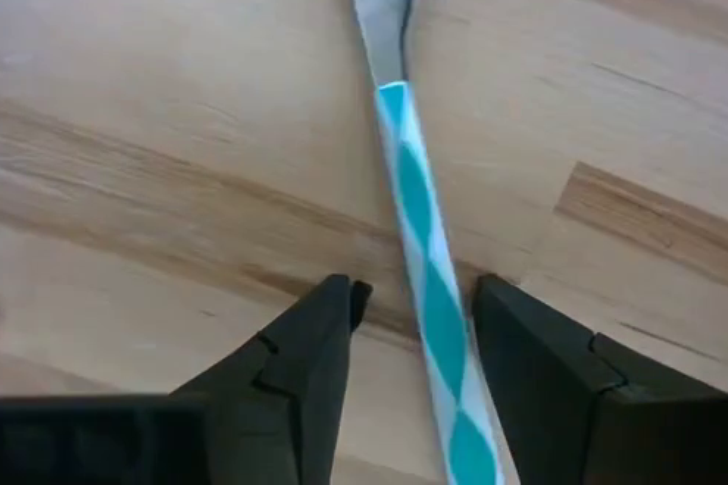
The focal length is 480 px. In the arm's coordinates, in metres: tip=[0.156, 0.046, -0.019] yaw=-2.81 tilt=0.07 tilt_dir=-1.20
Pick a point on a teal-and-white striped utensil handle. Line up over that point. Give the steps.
Teal-and-white striped utensil handle: at (416, 221)
Going straight down, the gripper lands at: (422, 302)
Gap right in the picture ≈ -0.002 m
Gap up in the picture ≈ 0.021 m
Picture right, in the arm's axes = (cos(yaw), sin(yaw)) = (cos(-2.81), sin(-2.81)) = (-0.946, -0.326)
Picture up, in the arm's axes = (-sin(yaw), cos(yaw)) = (0.326, -0.946)
Move = gap right × picture right + gap up × picture up = -0.002 × (-0.946, -0.326) + 0.021 × (0.326, -0.946) = (0.009, -0.019) m
New position = tip + move = (0.156, 0.046) + (0.009, -0.019) = (0.165, 0.027) m
Distance to move = √(0.009² + (-0.019)²) = 0.021 m
Lined up before moving (within 0.02 m)? 0.021 ≥ 0.02, so no
